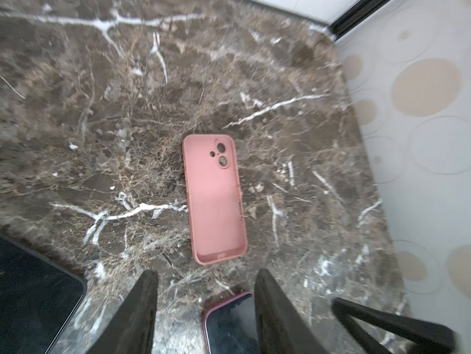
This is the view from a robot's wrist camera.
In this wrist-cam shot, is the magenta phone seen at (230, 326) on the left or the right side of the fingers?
Hmm, right.

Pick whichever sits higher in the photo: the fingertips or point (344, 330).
The fingertips are higher in the photo.

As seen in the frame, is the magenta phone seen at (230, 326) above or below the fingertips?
The magenta phone seen at (230, 326) appears below the fingertips in the frame.

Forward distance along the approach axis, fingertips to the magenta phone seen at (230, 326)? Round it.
Estimated 8 cm.

